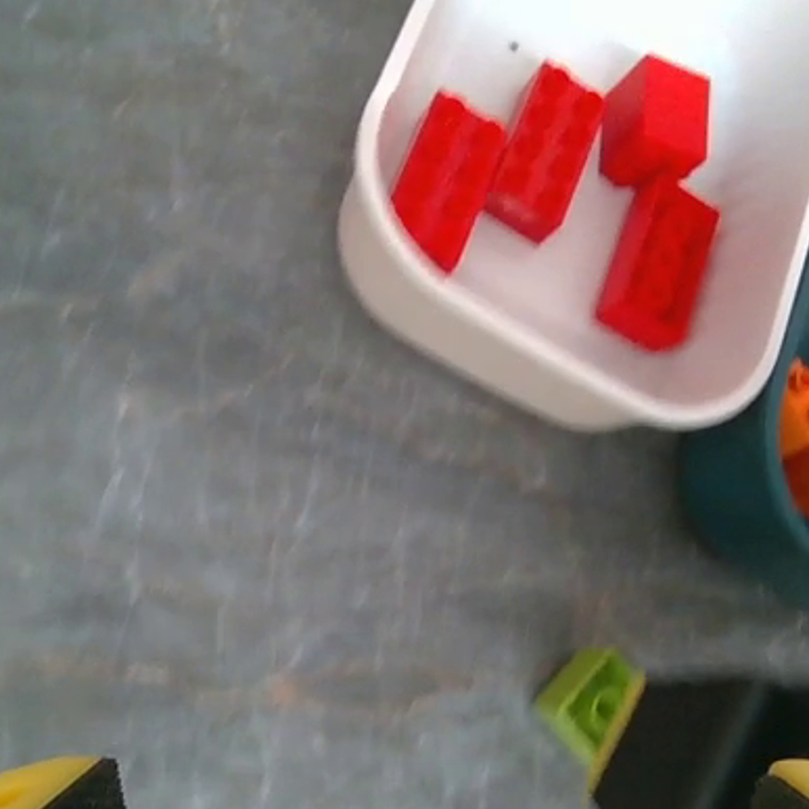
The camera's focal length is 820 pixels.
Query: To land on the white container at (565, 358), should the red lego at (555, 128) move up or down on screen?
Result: down
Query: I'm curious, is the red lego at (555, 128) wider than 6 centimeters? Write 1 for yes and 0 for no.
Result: 0
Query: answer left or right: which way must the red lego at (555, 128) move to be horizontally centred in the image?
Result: left
